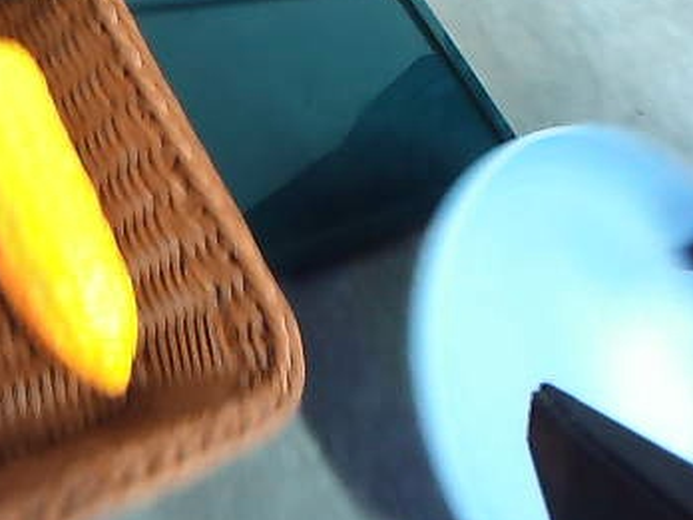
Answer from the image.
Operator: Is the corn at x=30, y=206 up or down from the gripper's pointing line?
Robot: down
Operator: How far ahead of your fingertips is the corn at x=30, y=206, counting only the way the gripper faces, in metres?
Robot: ~0.188 metres
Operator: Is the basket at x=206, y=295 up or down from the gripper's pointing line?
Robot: down
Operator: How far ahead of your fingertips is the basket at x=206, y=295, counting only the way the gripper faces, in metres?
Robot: ~0.199 metres
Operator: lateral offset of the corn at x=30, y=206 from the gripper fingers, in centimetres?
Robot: 6.7 centimetres to the left
